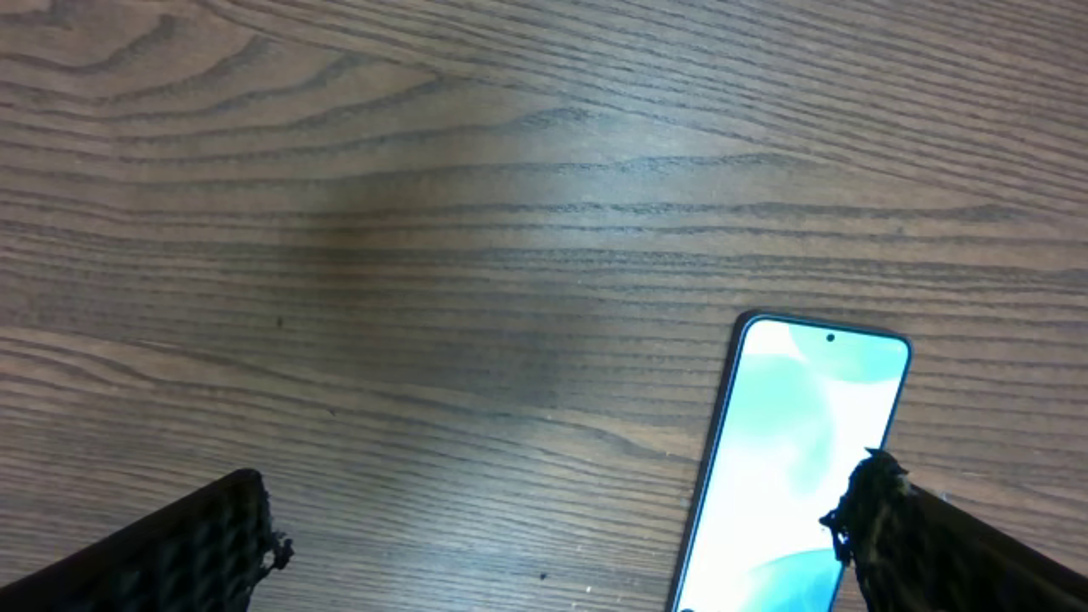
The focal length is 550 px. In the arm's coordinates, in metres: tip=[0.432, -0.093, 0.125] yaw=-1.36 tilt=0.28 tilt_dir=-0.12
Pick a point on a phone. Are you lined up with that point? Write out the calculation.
Phone: at (813, 376)
Spot straight below the gripper: (513, 328)
Error right in the image ≈ 0.124 m
Error up in the image ≈ -0.019 m
Image right, in the arm's axes = (cos(yaw), sin(yaw)) = (cos(-1.36), sin(-1.36)) = (0.209, -0.978)
Image up, in the arm's axes = (-sin(yaw), cos(yaw)) = (0.978, 0.209)
Move = error right · image right + error up · image up = 0.124 · (0.209, -0.978) + (-0.019) · (0.978, 0.209) = (0.007, -0.125) m
Goal = tip + move = (0.432, -0.093) + (0.007, -0.125) = (0.439, -0.218) m
Distance to move = √(0.007² + (-0.125)²) = 0.125 m
Lined up (within 0.02 m)? 0.125 ≥ 0.02, so no
